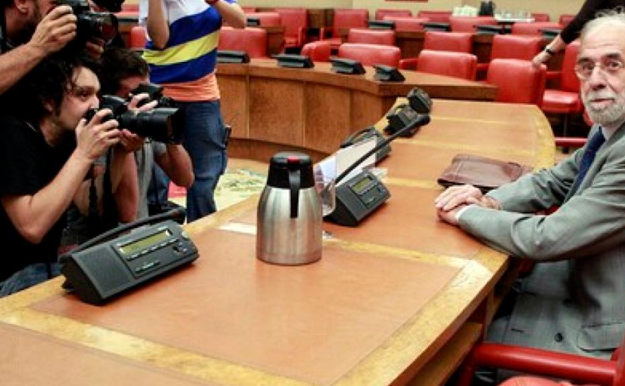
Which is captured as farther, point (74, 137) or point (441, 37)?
point (441, 37)

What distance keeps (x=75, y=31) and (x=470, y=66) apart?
3.07m

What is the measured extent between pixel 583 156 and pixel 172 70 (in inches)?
66.1

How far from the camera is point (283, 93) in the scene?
5417 mm

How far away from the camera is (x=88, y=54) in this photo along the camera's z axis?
2241 mm

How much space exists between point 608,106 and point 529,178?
15.8 inches

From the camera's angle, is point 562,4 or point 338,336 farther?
point 562,4

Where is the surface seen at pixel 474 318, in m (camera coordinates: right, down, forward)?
(0.34, 0.26, 1.79)

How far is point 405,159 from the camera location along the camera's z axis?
8.94 feet

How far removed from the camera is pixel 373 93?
4497 mm

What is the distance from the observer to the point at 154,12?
3.12 metres

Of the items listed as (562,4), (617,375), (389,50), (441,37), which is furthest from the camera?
(562,4)

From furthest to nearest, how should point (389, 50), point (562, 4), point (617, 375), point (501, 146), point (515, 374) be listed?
point (562, 4) → point (389, 50) → point (501, 146) → point (515, 374) → point (617, 375)

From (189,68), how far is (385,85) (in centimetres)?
139

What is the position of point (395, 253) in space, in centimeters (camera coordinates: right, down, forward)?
(18, 13, 180)

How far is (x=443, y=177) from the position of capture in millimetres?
2358

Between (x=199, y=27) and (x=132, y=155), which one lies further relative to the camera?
(x=199, y=27)

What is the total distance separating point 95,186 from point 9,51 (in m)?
0.44

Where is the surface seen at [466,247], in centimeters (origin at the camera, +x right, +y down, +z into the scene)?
(34, 12, 187)

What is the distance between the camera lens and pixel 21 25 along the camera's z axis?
7.55 ft

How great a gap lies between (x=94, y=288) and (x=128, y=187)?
31.8 inches

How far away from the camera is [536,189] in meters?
2.29

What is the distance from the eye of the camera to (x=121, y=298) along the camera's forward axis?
4.95ft
